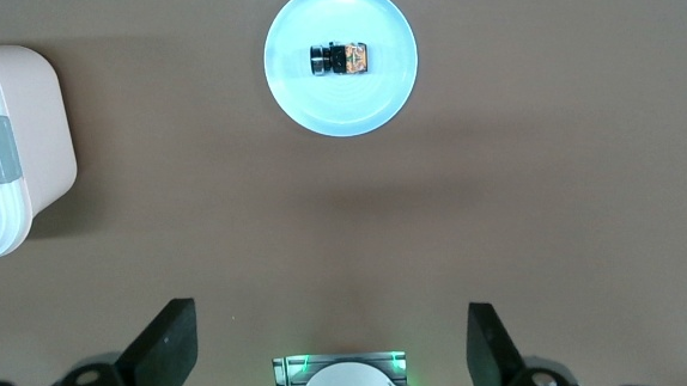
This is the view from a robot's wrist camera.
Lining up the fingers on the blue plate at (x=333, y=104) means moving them 0.03 m to the left and 0.06 m up.
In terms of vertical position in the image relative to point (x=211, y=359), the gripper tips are further up.
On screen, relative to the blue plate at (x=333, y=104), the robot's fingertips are lower.
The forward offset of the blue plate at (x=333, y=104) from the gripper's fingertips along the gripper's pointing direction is 0.43 m.
